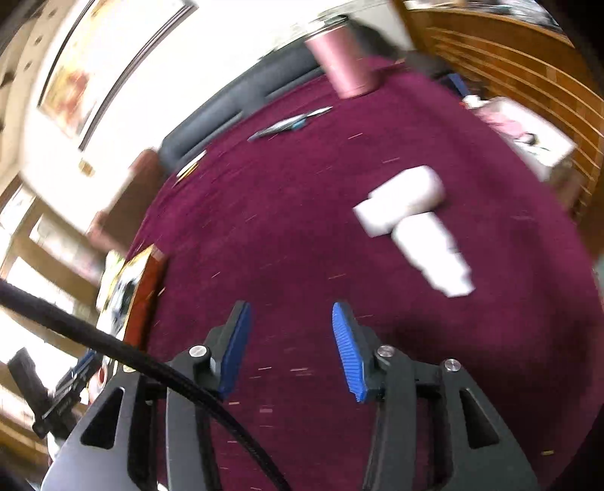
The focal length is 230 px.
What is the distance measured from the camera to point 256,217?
0.295m

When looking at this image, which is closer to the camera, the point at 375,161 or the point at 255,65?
the point at 375,161

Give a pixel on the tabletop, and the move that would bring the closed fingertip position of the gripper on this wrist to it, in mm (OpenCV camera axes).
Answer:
[302,211], offset (12, -77, 122)

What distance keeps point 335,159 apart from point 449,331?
0.754 feet

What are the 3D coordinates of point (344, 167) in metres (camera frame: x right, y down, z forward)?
(0.063, -0.093, 0.252)

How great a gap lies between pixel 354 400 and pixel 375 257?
4.19 inches

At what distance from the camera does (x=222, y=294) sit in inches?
9.88

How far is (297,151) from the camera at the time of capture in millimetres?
335

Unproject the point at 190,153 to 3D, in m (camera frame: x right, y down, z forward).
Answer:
(-0.729, -0.696, 1.496)

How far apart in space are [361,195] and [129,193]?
1.728 metres

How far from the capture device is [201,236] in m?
0.356

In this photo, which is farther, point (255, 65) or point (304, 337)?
point (255, 65)

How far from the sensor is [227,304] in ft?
0.775

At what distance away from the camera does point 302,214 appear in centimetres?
24.8

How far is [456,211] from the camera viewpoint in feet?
0.486

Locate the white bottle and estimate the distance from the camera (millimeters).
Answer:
[430, 249], 129 millimeters

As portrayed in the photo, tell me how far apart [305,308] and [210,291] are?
0.443 ft

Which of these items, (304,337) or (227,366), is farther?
(304,337)

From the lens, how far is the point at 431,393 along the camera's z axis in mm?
59
